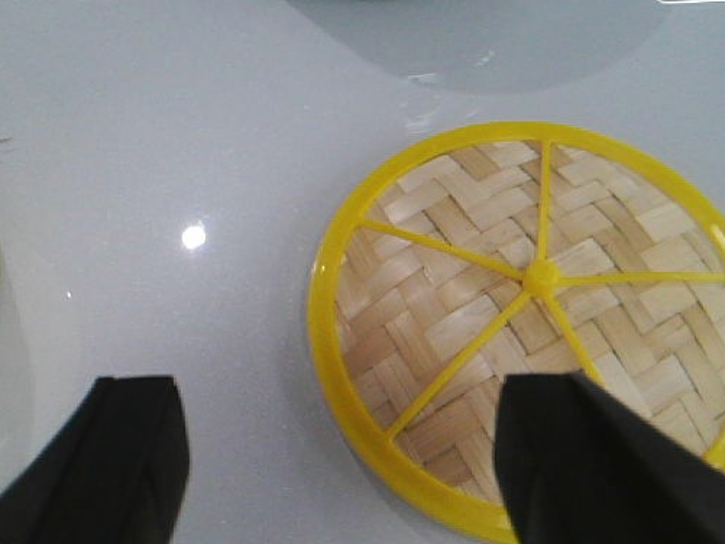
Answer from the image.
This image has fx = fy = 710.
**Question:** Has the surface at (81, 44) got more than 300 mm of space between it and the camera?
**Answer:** Yes.

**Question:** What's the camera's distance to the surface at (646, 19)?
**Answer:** 457 mm.

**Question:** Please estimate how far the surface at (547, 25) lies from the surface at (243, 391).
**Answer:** 298 mm.

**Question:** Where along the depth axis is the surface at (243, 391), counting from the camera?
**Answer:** 360 mm.

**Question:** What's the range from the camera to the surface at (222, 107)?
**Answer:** 439 mm.

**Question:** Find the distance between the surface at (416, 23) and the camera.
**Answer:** 464 mm.

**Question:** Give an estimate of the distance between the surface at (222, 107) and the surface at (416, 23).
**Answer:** 139 mm.

